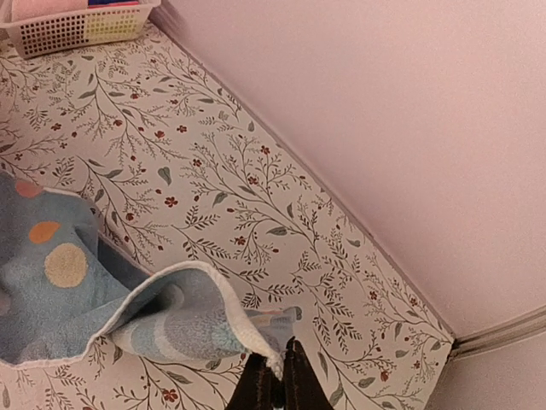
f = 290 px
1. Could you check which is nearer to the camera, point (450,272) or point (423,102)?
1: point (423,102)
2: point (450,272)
1
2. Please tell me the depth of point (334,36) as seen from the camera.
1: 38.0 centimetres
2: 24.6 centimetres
1
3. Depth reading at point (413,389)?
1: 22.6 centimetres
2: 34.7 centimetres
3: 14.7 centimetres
2
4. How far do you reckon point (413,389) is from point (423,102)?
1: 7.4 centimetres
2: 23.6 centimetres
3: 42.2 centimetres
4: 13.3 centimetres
3
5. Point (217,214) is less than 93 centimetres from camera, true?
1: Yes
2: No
1
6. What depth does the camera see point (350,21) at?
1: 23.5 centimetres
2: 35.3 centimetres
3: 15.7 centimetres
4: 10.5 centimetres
2
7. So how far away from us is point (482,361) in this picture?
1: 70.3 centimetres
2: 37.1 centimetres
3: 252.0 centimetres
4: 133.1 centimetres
2
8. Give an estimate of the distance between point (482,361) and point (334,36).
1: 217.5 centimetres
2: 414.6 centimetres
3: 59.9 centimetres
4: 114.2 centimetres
3
